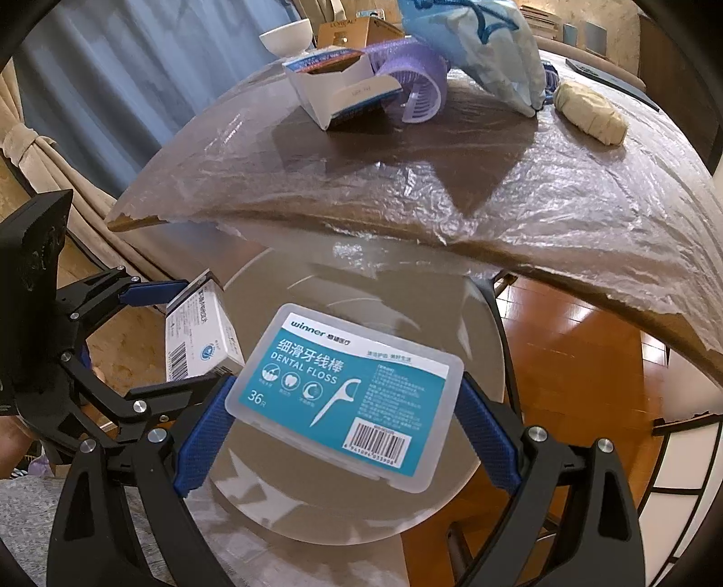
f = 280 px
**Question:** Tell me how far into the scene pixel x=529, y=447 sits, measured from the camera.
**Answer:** 6.1 cm.

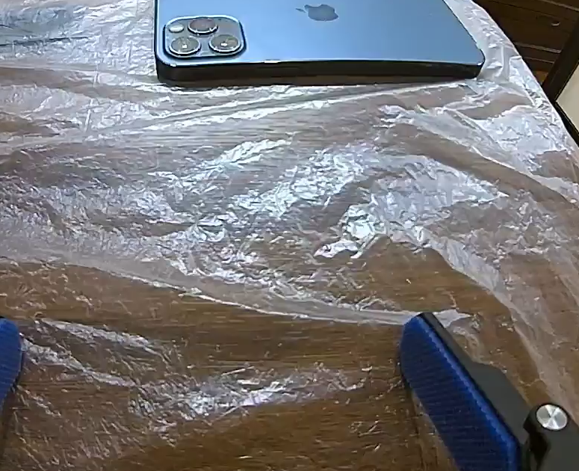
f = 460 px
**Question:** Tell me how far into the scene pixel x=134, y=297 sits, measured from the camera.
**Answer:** 11.8 cm.

